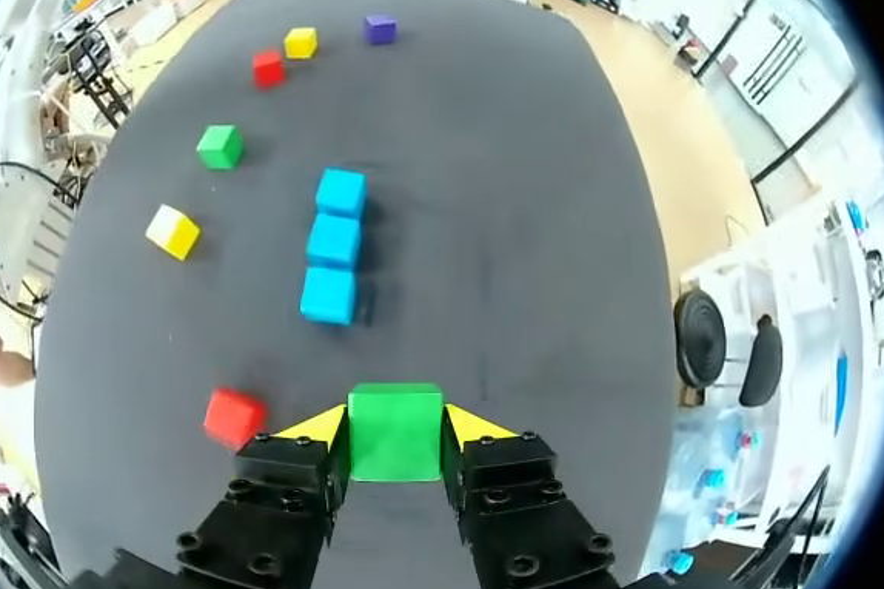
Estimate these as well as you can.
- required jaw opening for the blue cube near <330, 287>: 0.035 m
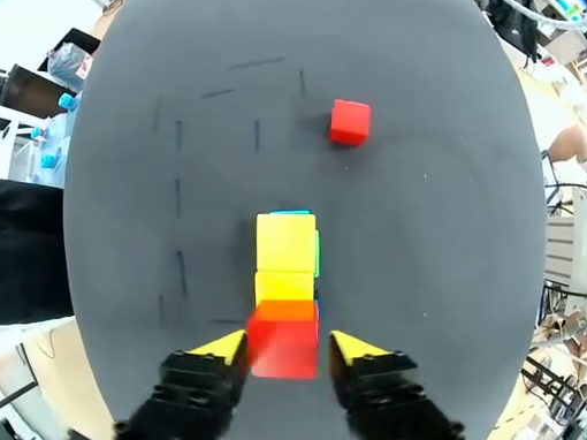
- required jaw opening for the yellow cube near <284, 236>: 0.030 m
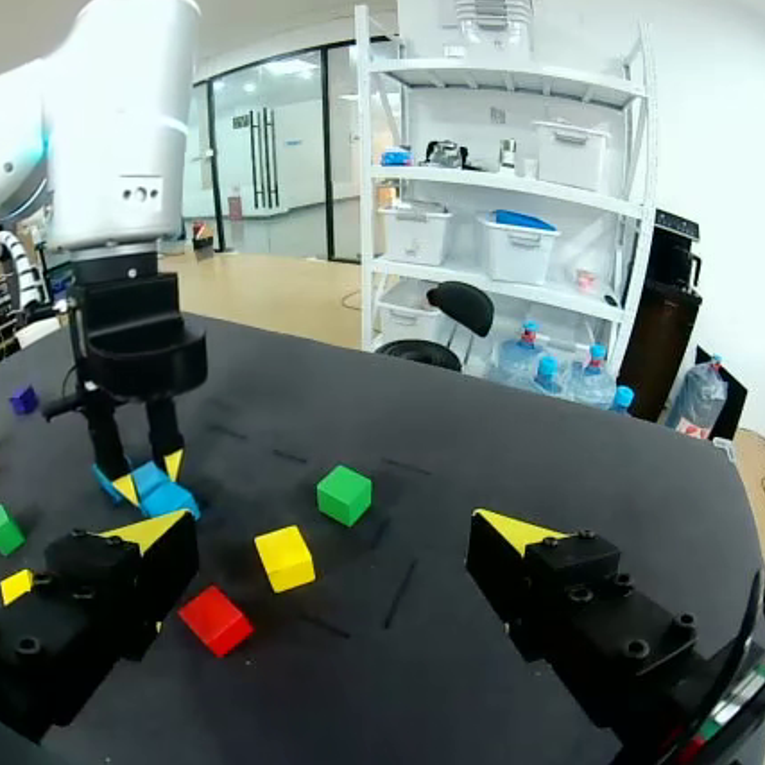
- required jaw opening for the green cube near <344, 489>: 0.039 m
